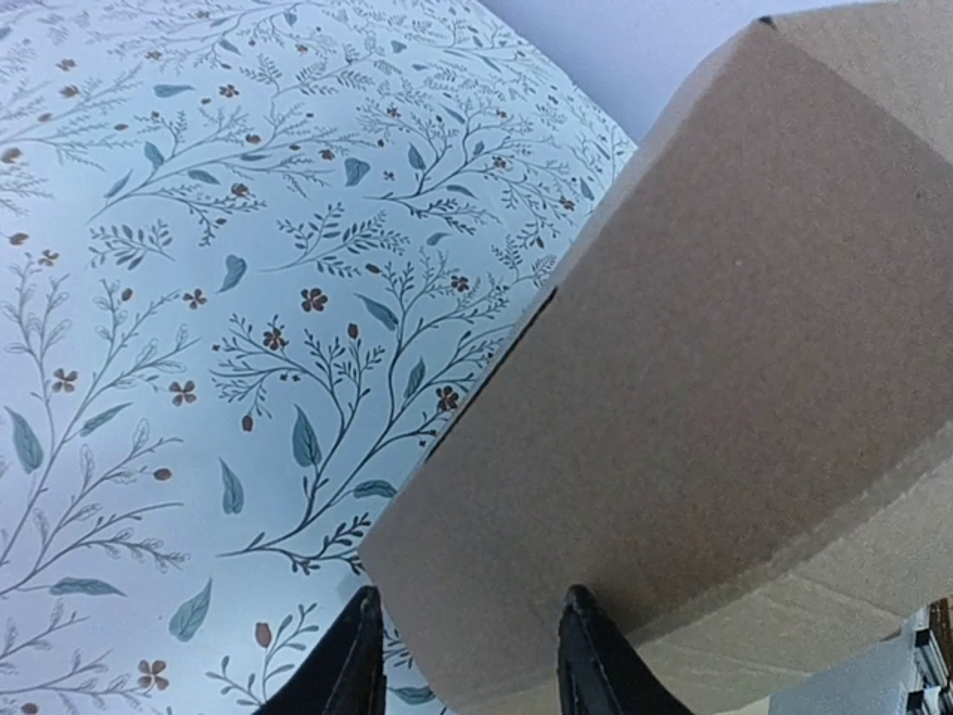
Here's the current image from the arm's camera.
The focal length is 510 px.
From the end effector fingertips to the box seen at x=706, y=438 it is 2.2 inches.
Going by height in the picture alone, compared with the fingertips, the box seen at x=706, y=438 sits higher.
